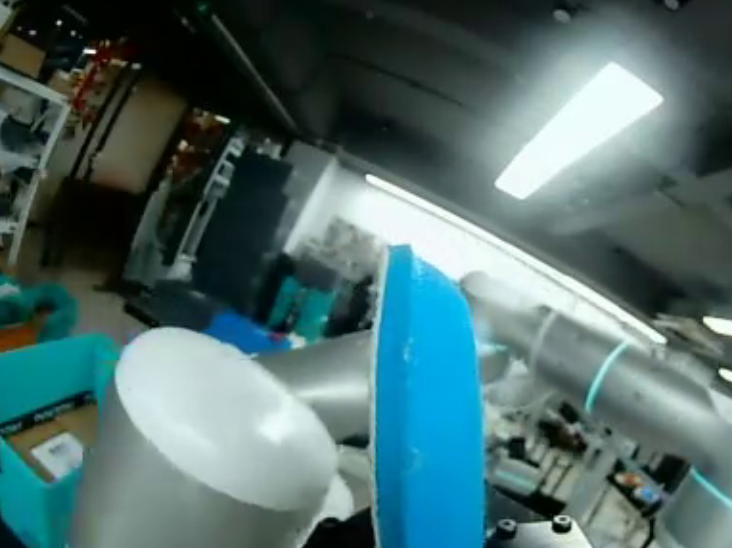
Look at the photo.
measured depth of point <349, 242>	474.3 cm
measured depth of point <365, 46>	325.0 cm
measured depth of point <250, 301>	193.2 cm
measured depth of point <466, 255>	468.9 cm
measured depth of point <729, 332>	315.7 cm
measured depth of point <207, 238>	201.4 cm
